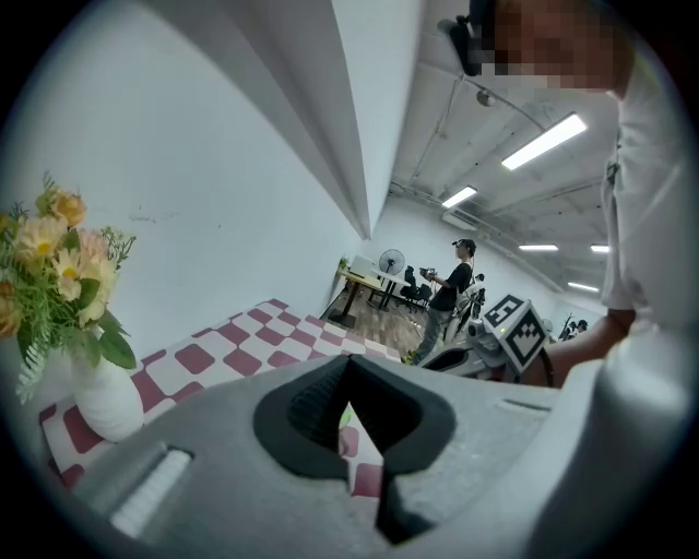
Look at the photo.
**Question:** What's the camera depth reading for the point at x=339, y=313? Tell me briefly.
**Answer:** Roughly 256cm from the viewpoint.

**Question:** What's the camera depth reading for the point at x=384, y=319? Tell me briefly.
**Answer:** Roughly 317cm from the viewpoint.

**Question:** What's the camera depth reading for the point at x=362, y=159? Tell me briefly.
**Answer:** Roughly 65cm from the viewpoint.

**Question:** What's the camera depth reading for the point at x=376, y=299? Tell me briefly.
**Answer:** Roughly 407cm from the viewpoint.

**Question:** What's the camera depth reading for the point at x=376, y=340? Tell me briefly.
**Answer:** Roughly 233cm from the viewpoint.

